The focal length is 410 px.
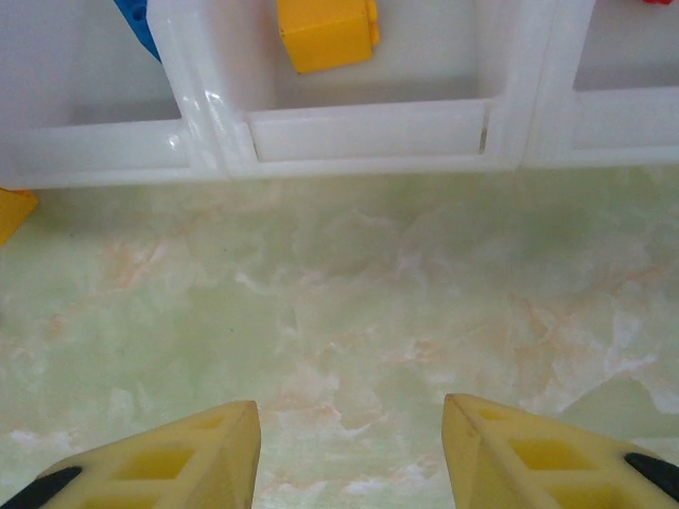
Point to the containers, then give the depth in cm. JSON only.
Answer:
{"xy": [371, 133], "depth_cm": 16.0}

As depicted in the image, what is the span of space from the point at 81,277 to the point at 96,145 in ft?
0.256

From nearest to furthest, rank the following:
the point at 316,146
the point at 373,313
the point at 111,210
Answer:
the point at 316,146 → the point at 373,313 → the point at 111,210

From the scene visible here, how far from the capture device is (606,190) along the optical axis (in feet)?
0.597

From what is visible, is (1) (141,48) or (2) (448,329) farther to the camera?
(1) (141,48)

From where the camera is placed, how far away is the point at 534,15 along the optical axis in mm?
124

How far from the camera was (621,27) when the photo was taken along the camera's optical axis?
0.615ft

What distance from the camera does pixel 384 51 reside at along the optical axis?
0.671 ft

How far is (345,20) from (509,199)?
0.106m

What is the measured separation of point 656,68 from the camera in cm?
18.3

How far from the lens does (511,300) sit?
182 mm

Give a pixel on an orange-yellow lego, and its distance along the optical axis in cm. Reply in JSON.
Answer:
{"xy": [324, 32], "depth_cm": 17.7}

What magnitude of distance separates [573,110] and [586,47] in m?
0.073

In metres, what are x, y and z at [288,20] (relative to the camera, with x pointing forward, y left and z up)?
(0.177, 0.024, 0.101)

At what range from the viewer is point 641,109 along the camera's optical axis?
14.2 centimetres

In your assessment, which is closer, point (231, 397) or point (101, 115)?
point (231, 397)

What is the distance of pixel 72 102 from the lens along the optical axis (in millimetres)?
231

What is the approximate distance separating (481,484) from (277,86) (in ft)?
0.644

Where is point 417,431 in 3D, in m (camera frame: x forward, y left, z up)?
(0.182, -0.033, -0.078)
